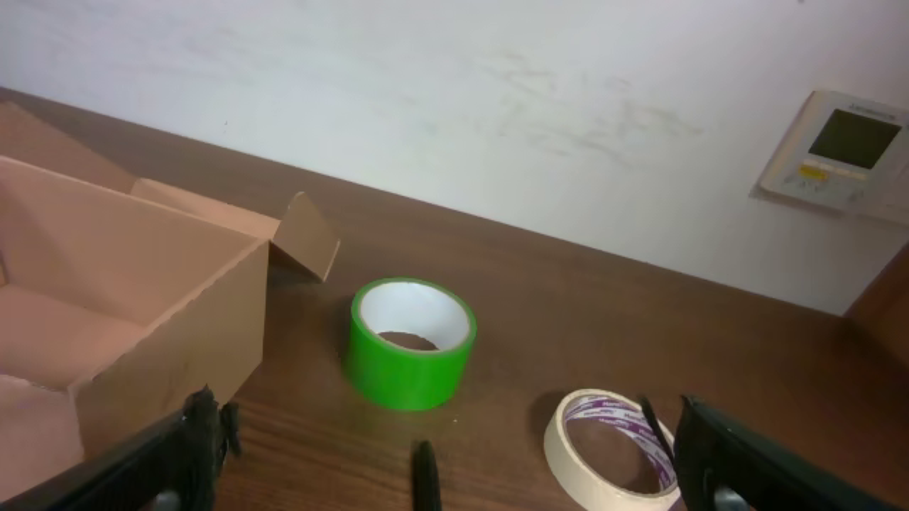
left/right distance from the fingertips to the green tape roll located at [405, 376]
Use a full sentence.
Seen from the wrist camera, the green tape roll located at [405, 376] is offset from the fingertips by 1.2 inches to the left.
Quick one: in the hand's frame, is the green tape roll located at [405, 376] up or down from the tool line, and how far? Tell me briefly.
Move 4.8 inches down.
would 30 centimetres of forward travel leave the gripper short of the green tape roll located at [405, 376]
Nope.
